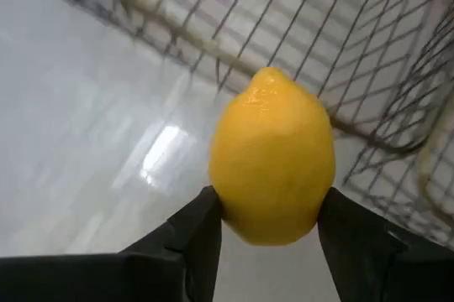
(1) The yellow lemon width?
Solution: The yellow lemon is roughly 0.047 metres across.
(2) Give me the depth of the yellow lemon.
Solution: The range from the camera to the yellow lemon is 0.089 metres.
